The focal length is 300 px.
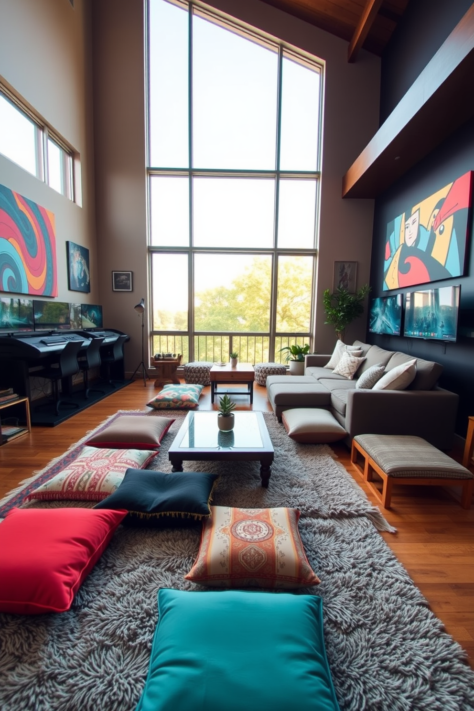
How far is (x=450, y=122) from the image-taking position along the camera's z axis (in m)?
3.05

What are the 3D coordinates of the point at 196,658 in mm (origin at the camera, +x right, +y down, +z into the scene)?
(-120, 897, 899)

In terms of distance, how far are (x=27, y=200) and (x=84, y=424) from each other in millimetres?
2816

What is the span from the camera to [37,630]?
115 cm

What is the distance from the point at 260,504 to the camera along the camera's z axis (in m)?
1.94

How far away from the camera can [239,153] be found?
5.50m

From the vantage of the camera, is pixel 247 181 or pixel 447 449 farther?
pixel 247 181

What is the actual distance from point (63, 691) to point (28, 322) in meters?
3.68

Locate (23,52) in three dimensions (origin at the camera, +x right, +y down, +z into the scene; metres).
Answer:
(-2.56, -3.64, 3.64)

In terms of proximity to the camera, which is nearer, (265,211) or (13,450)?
(13,450)

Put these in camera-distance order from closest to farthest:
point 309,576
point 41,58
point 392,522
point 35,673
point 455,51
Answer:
point 35,673 < point 309,576 < point 392,522 < point 455,51 < point 41,58

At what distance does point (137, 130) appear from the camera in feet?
17.7

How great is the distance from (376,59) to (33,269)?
6.49 metres

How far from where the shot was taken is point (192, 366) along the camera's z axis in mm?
5039

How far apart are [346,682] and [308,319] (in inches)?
211

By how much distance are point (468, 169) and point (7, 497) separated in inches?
188

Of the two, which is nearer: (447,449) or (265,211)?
(447,449)

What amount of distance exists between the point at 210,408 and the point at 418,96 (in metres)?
3.97

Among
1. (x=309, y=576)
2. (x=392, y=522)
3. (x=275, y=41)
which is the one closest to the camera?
(x=309, y=576)

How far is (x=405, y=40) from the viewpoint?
14.1 ft

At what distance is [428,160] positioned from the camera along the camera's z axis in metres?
3.65

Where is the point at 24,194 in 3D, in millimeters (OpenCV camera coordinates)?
(-2597, -1972, 3707)

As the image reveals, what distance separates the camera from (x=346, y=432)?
2748mm
